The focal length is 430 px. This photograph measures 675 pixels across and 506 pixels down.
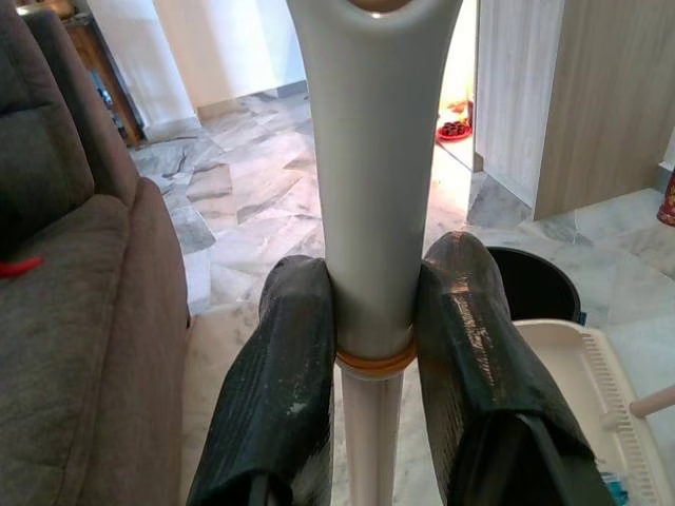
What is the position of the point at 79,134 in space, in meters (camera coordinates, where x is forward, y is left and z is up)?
(0.870, 0.531, 0.238)

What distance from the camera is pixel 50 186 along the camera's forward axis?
0.838 metres

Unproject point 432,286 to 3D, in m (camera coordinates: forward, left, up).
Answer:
(0.083, -0.018, -0.007)

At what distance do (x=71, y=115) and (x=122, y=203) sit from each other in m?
0.200

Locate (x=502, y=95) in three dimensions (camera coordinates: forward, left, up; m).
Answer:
(1.313, -0.499, 0.479)

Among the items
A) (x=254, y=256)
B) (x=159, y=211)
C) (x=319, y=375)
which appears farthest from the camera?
(x=254, y=256)

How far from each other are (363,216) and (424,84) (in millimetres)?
24

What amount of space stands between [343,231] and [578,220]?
1433 millimetres

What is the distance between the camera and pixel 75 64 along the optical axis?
0.874 metres

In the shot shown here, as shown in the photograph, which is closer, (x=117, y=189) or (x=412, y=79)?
(x=412, y=79)

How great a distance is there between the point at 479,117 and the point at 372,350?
1.544 metres

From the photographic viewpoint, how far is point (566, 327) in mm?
573

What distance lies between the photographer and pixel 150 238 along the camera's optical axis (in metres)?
0.912

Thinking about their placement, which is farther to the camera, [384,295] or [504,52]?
[504,52]

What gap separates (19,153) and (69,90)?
160 mm

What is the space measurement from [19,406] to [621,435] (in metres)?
0.682

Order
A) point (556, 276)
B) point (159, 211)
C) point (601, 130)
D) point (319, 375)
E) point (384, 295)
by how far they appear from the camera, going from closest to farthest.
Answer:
point (319, 375), point (384, 295), point (556, 276), point (159, 211), point (601, 130)

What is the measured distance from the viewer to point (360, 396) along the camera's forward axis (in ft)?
0.380

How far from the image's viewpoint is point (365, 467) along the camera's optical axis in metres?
0.144

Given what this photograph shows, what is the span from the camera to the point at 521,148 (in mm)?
1296

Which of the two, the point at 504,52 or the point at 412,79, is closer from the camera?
the point at 412,79

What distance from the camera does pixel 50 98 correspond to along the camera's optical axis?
32.95 inches

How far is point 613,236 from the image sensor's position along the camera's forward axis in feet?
4.040
